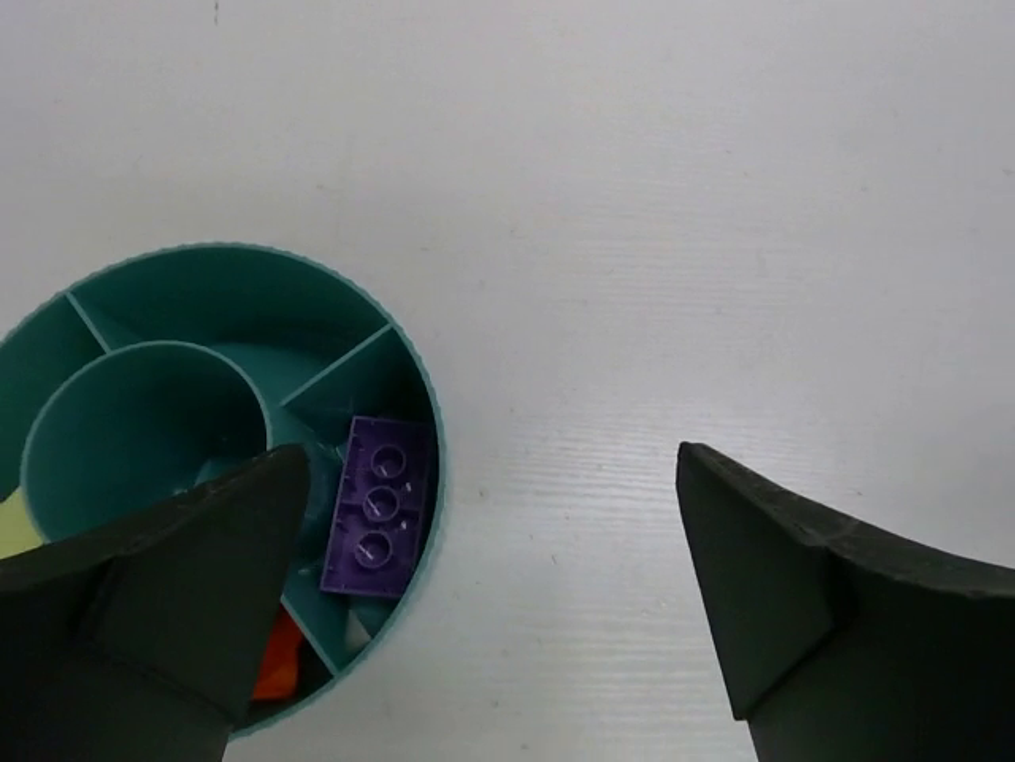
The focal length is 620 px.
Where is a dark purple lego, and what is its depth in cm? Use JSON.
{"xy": [371, 556], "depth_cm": 21.8}
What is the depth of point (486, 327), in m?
0.299
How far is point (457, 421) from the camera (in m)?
0.285
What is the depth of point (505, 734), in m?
0.248
